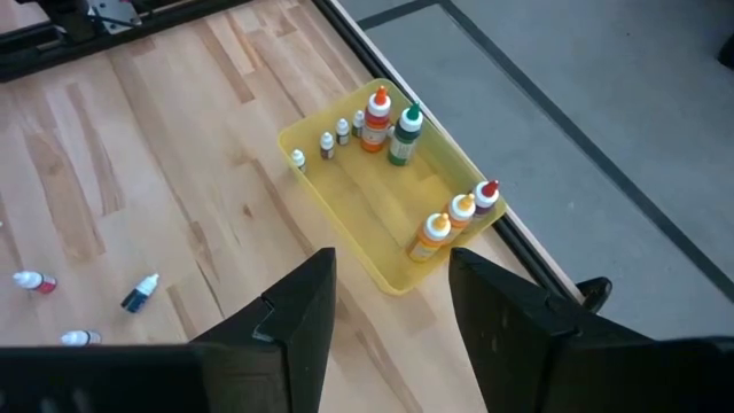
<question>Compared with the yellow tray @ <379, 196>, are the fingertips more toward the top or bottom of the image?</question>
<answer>Bottom.</answer>
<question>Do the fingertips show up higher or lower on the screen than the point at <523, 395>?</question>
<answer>Higher.</answer>
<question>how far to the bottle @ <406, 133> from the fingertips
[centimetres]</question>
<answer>38.6</answer>
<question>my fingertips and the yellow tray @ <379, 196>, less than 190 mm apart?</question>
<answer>No.</answer>
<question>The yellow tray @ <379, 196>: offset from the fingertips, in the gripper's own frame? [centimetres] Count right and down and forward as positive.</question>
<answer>0.9, 12.0, 39.8</answer>
